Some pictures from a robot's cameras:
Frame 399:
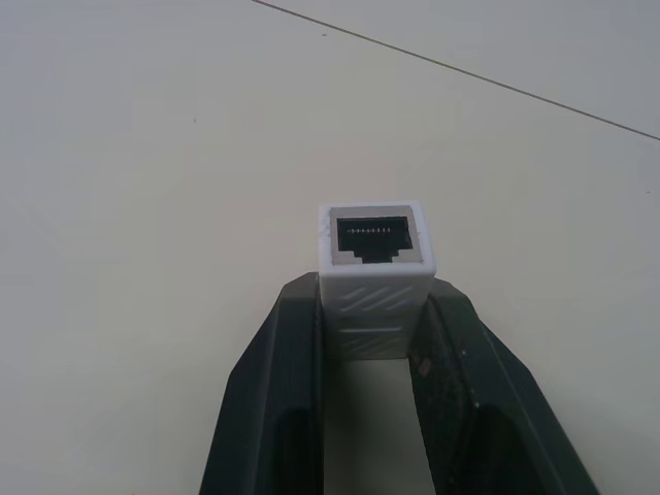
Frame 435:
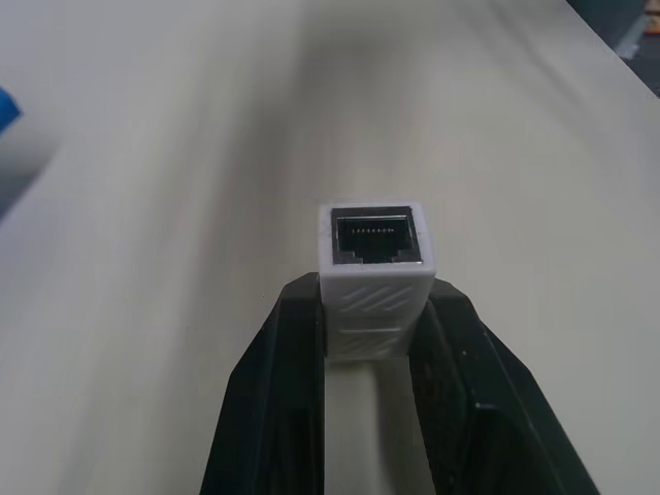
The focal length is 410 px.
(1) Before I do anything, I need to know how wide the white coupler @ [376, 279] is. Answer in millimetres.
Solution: 21 mm
